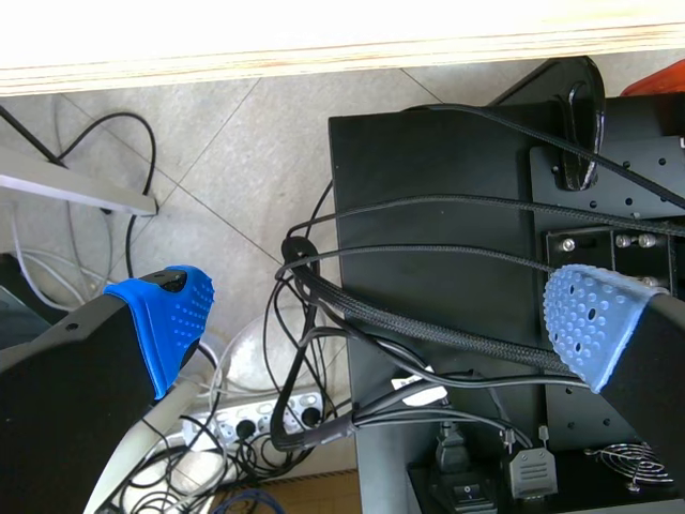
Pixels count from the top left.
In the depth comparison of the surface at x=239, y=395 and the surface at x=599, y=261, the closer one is the surface at x=599, y=261.
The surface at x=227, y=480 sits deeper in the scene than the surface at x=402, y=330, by 522 mm.
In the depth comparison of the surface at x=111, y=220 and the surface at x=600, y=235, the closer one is the surface at x=600, y=235.
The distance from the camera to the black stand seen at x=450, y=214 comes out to 346 mm.
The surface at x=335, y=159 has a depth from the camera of 340 mm.
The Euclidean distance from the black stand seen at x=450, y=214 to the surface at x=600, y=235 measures 117 mm.
